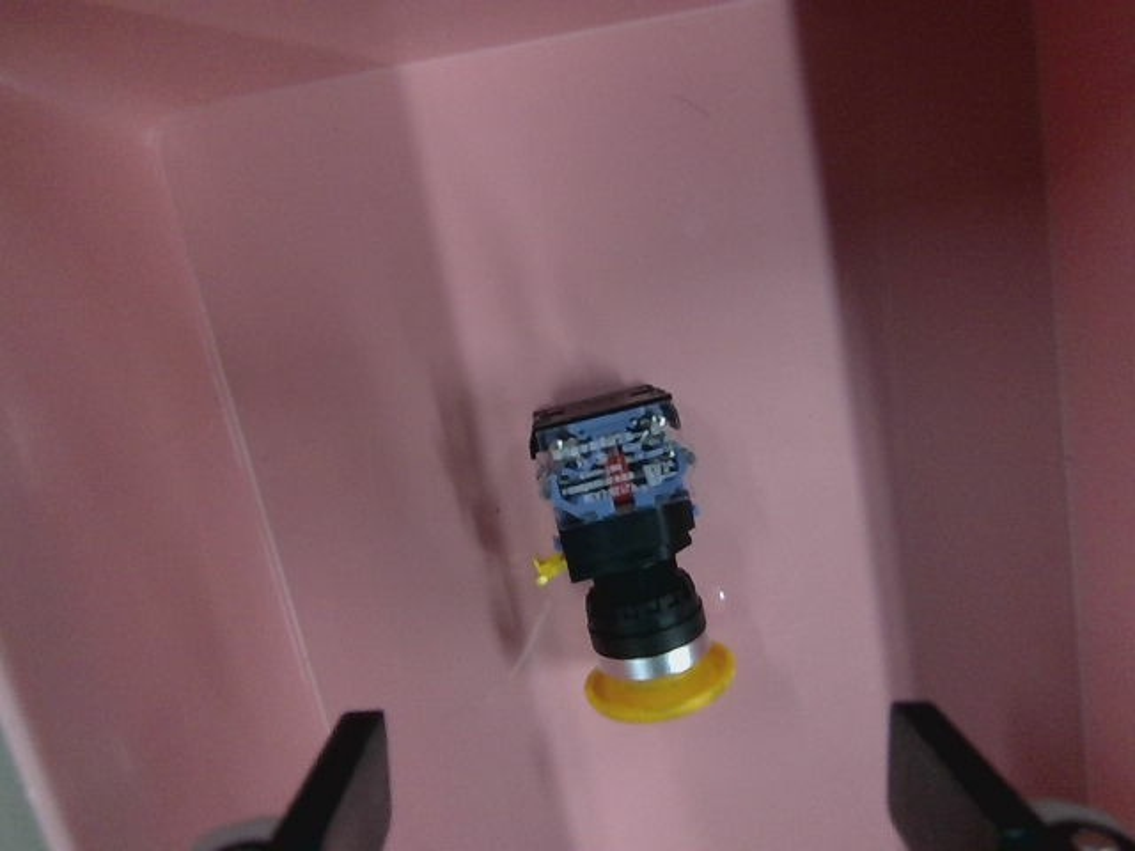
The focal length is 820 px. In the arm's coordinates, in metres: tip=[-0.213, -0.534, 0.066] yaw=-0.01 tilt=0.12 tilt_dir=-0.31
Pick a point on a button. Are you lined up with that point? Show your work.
Button: at (630, 539)
Where the gripper would land: (605, 651)
Offset right in the image ≈ 0.006 m
Offset up in the image ≈ 0.028 m
Image right, in the arm's axes = (cos(yaw), sin(yaw)) = (cos(-0.01), sin(-0.01)) = (1.000, -0.010)
Image up, in the arm's axes = (-sin(yaw), cos(yaw)) = (0.010, 1.000)
Move = offset right * image right + offset up * image up = 0.006 * (1.000, -0.010) + 0.028 * (0.010, 1.000) = (0.006, 0.028) m
New position = tip + move = (-0.213, -0.534) + (0.006, 0.028) = (-0.207, -0.506) m
Distance to move = sqrt(0.006^2 + 0.028^2) = 0.029 m
Lined up (within 0.02 m)? 0.029 >= 0.02, so no
